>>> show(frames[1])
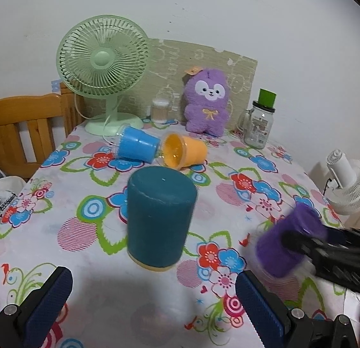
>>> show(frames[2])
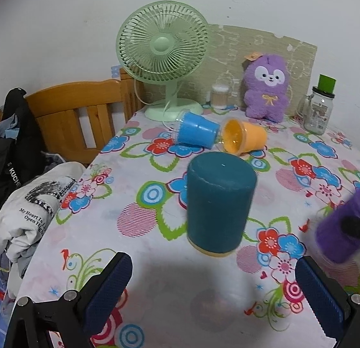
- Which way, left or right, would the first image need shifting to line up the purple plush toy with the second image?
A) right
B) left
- A
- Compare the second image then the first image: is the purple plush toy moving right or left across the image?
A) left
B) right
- A
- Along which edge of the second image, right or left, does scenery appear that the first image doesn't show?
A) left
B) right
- A
